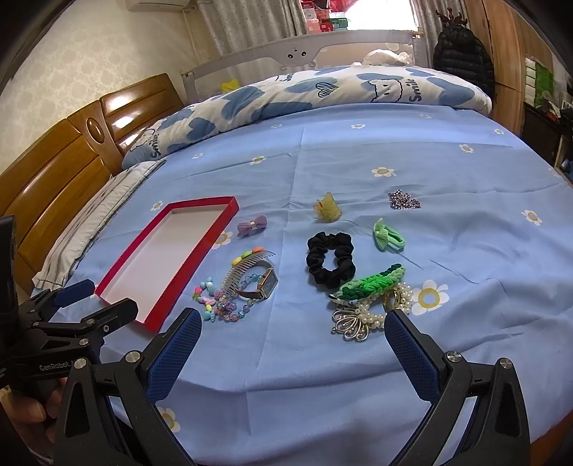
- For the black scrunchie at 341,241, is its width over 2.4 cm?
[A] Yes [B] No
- A
